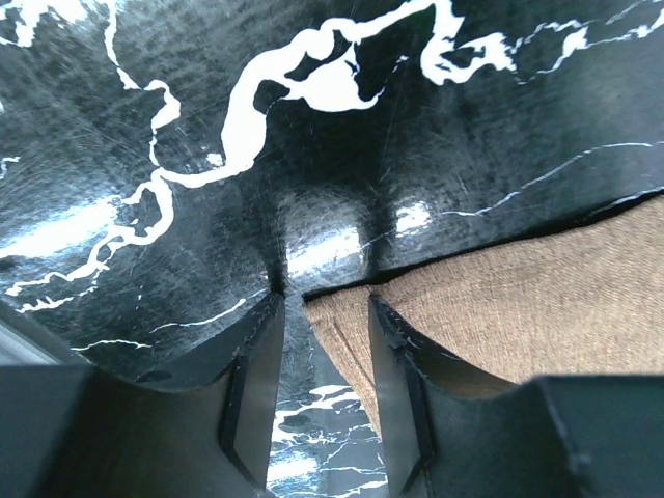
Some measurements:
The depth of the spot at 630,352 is 7.1 inches.
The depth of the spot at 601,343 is 6.9 inches.
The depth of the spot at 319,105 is 4.2 inches.
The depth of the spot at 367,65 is 4.0 inches.
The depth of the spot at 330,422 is 8.2 inches.
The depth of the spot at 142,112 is 4.2 inches.
